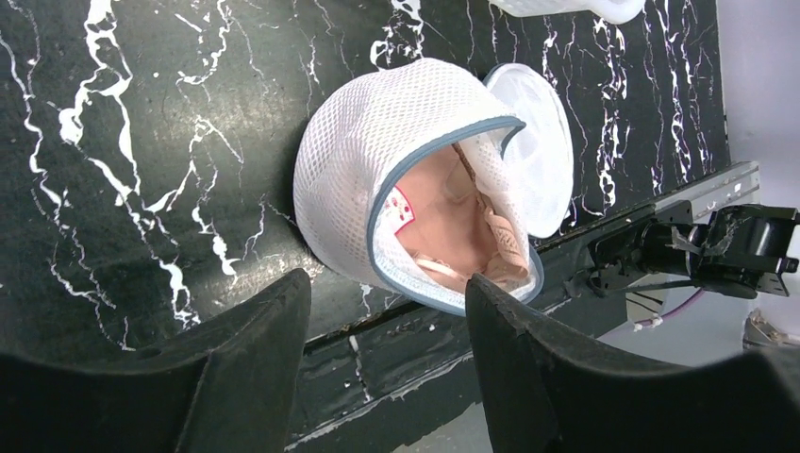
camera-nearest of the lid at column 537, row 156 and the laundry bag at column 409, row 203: laundry bag
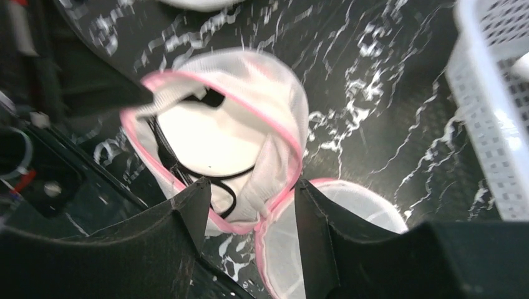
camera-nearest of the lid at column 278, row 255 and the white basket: white basket
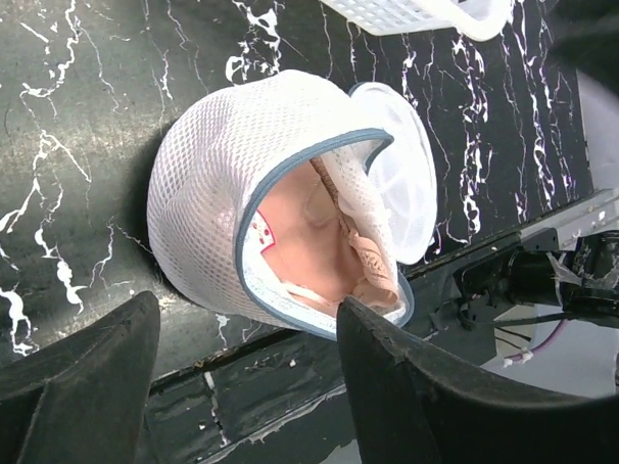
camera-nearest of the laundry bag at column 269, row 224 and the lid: laundry bag
